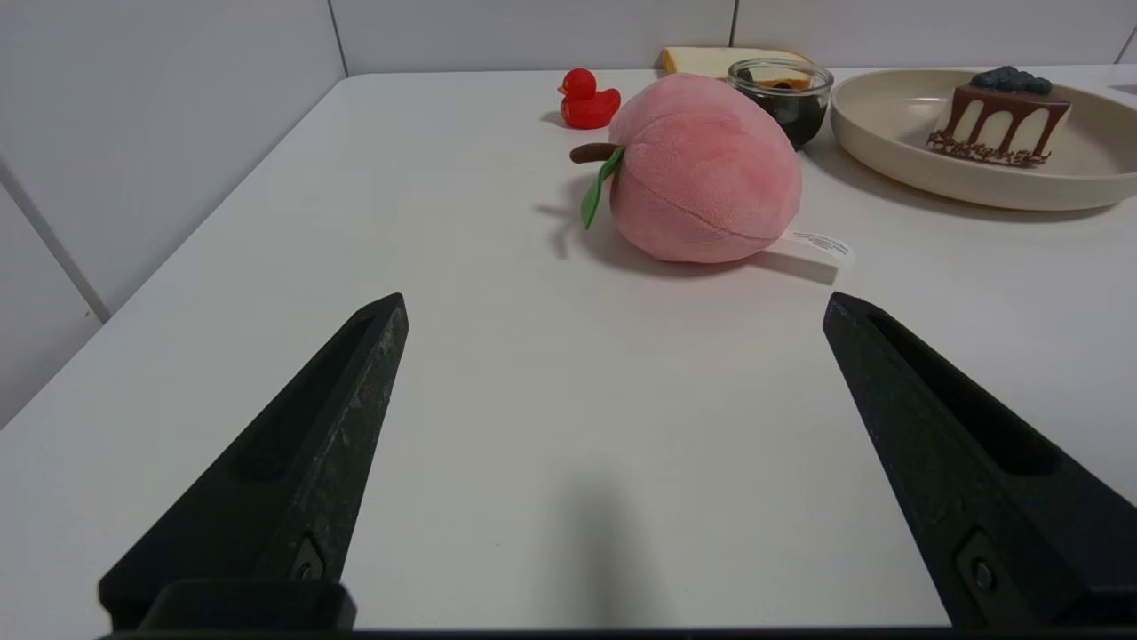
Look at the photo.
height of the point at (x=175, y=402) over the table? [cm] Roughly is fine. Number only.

0

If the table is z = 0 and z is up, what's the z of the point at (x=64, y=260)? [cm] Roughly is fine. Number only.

4

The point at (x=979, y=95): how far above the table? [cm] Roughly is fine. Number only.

5

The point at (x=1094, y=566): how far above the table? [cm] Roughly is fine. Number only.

13

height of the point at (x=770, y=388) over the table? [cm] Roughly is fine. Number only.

0

